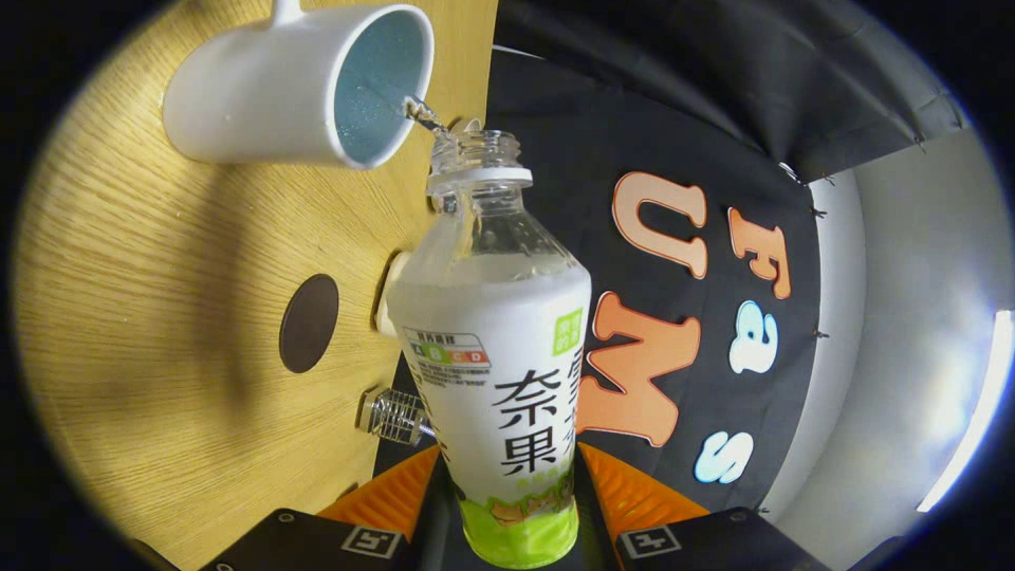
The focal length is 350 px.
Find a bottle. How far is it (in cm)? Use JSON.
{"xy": [490, 288], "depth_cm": 7.7}
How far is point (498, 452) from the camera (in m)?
0.095
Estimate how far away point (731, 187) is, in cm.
85.7
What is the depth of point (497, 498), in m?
0.104
